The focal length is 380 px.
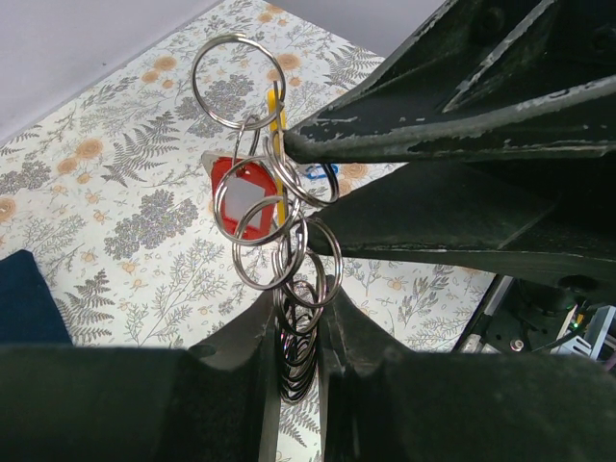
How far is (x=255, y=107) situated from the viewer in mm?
621

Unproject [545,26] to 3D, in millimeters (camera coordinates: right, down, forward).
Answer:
(60, -53, 94)

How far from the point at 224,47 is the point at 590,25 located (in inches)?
28.09

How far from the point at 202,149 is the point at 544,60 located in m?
0.540

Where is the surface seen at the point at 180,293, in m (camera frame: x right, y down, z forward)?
(-0.163, 0.071, 0.468)

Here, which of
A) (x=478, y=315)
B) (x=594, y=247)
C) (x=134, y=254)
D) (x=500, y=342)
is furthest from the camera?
(x=134, y=254)

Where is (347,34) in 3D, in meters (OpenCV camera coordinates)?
(0.075, -0.403, 0.742)

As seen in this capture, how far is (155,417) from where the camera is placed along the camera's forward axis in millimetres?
30

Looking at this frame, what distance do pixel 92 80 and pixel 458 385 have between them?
2.600 ft

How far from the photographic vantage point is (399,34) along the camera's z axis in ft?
2.223

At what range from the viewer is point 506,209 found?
0.344 feet

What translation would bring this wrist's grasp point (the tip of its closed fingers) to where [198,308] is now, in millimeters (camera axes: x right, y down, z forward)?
(-133, 70, 310)

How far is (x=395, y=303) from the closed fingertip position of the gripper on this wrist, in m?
0.338

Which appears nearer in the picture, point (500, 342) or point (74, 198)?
point (500, 342)

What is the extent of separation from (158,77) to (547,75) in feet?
2.285

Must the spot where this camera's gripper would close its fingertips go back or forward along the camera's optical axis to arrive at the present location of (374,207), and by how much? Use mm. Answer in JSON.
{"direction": "back", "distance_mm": 39}

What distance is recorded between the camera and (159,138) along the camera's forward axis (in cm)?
58.9

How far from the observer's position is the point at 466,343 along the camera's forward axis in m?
0.441

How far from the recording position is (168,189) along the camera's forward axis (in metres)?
0.542

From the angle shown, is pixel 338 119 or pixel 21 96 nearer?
pixel 338 119

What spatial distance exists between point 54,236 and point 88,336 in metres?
0.159

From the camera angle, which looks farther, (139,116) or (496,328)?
(139,116)

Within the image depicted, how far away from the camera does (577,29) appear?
0.093 metres

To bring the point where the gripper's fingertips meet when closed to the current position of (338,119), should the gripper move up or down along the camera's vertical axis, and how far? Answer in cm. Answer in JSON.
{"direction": "up", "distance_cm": 4.6}

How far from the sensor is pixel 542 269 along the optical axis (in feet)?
0.344

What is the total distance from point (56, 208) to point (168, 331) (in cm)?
25.9

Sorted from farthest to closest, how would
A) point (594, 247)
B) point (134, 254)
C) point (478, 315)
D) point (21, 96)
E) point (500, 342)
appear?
point (21, 96), point (134, 254), point (478, 315), point (500, 342), point (594, 247)
